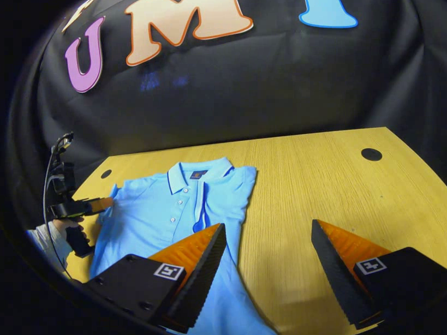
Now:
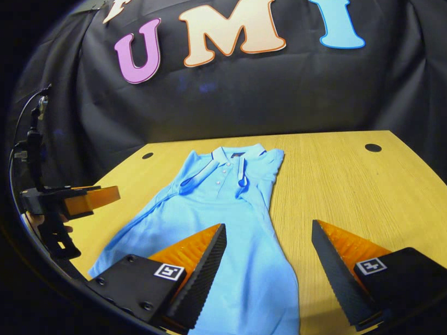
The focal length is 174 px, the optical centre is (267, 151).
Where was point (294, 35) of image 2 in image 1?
[265, 14]
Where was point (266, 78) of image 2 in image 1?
[228, 69]
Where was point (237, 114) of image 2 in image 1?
[196, 117]
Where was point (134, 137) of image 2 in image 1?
[94, 151]
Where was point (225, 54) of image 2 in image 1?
[174, 44]
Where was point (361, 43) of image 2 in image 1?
[352, 22]
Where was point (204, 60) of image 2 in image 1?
[150, 54]
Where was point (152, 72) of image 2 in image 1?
[96, 78]
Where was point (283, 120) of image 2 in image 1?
[254, 122]
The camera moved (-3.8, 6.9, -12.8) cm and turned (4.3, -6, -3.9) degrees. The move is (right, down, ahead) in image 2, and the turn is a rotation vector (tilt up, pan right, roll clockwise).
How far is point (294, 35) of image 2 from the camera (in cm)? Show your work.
In image 1: (265, 14)
Lens distortion: too large to triangulate
Depth ≈ 46.1 cm
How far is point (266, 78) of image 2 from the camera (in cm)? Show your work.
In image 1: (228, 69)
Lens distortion: too large to triangulate
Depth ≈ 54.4 cm
